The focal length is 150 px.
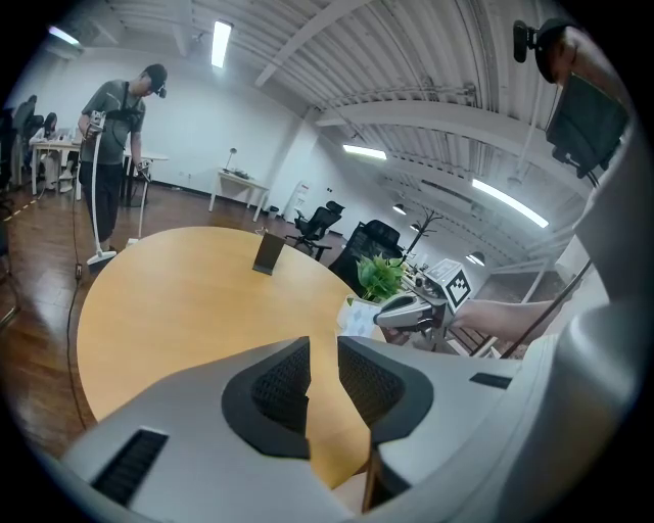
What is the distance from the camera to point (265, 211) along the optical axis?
3797 mm

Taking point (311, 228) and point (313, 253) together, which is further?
point (313, 253)

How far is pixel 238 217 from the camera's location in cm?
284.4

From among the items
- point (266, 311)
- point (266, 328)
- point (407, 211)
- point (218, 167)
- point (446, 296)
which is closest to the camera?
point (446, 296)

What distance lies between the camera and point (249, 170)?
3153 millimetres

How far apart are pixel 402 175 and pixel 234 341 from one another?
562.3 centimetres

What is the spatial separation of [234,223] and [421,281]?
2944 mm

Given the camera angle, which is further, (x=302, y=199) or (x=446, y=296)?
(x=302, y=199)

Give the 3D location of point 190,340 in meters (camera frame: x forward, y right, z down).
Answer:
(0.251, -0.289, 0.184)

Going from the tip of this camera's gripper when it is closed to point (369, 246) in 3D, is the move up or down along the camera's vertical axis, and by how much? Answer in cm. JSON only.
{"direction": "up", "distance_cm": 14.9}

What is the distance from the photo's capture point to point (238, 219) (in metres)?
2.773

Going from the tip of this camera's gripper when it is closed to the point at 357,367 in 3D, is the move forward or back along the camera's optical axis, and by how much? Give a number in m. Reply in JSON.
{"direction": "back", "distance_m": 0.027}

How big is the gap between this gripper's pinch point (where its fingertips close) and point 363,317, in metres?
0.183

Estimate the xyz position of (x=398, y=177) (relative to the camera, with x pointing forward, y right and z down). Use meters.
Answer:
(4.596, 2.566, -2.715)

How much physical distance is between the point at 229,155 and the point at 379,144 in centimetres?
366.7

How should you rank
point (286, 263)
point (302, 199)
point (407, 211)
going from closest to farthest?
point (286, 263) < point (302, 199) < point (407, 211)

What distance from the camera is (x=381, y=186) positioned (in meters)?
5.539

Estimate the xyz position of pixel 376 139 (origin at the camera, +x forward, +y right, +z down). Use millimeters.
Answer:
(3221, 1365, -2973)

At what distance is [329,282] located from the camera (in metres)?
0.796

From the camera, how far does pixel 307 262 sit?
0.882 m

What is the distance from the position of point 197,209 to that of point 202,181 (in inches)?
41.00

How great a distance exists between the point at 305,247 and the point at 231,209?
181.3 centimetres

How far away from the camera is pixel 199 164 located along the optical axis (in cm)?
245.2

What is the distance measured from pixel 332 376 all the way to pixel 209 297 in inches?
15.65

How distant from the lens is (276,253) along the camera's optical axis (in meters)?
0.586

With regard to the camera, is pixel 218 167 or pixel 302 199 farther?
pixel 302 199

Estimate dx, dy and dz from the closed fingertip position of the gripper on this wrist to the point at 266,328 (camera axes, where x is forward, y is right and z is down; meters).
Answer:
(0.279, -0.163, 0.144)
